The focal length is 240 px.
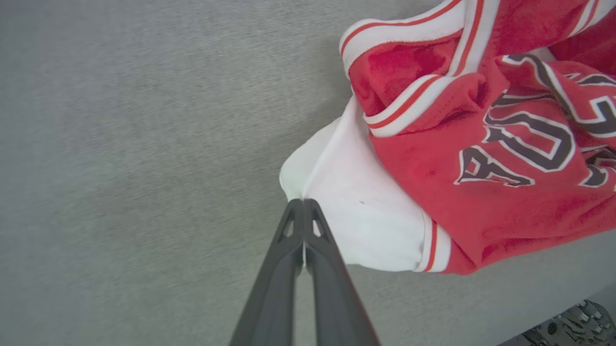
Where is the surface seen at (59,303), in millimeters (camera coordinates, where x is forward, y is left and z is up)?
(155, 174, -98)

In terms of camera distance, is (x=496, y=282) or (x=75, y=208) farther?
(x=496, y=282)

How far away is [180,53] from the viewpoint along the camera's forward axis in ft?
0.561

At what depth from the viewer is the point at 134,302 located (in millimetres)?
160

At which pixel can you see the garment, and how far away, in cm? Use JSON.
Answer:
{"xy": [505, 158], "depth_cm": 16.8}

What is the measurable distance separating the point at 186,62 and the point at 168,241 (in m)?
0.129

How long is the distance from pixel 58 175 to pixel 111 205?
4.5 cm

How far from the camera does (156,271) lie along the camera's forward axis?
0.161 m

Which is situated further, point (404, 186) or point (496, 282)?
point (496, 282)

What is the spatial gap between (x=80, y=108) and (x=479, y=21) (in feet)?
0.982

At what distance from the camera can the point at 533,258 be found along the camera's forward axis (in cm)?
19.8

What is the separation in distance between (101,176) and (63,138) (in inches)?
1.62

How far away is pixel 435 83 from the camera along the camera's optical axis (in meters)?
0.150

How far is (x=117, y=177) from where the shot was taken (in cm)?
16.2

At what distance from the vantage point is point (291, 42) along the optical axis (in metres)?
0.176

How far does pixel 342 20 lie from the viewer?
0.181 metres

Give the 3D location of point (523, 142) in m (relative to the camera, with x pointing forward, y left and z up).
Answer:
(0.166, -0.158, 0.016)
